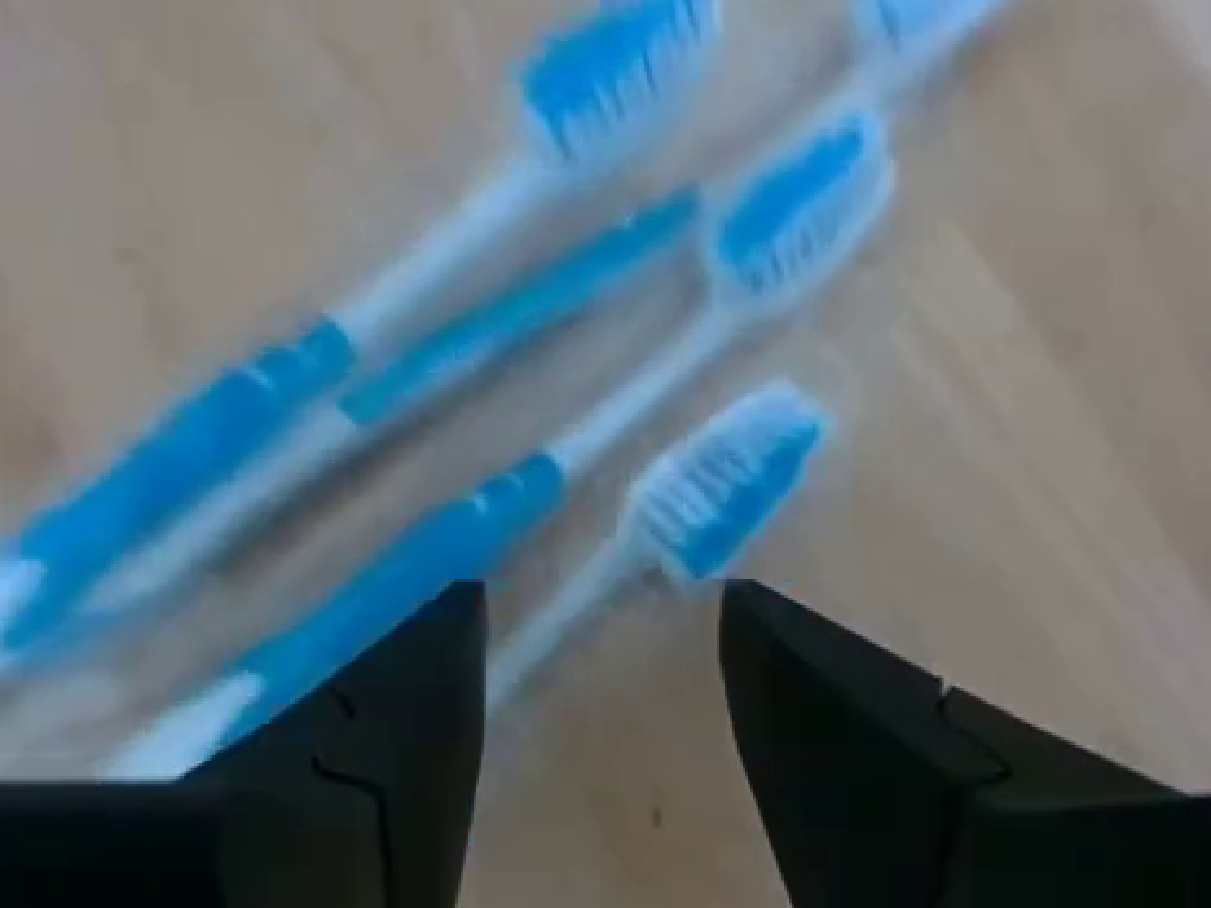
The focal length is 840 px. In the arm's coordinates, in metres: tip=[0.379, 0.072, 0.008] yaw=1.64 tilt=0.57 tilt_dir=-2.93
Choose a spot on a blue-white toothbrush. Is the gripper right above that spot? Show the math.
Blue-white toothbrush: pixel (790, 231)
Going straight down, the gripper lands at: (602, 613)
Error right in the picture ≈ 0.030 m
Error up in the picture ≈ 0.059 m
Picture right, in the arm's axes = (cos(yaw), sin(yaw)) = (cos(1.64), sin(1.64)) = (-0.069, 0.998)
Picture up, in the arm's axes = (-sin(yaw), cos(yaw)) = (-0.998, -0.069)
Move = error right · picture right + error up · picture up = 0.030 · (-0.069, 0.998) + 0.059 · (-0.998, -0.069) = (-0.061, 0.026) m
New position = tip + move = (0.379, 0.072) + (-0.061, 0.026) = (0.318, 0.098) m
Distance to move = √((-0.061)² + 0.026²) = 0.066 m
Lined up (within 0.02 m)? 0.066 ≥ 0.02, so no
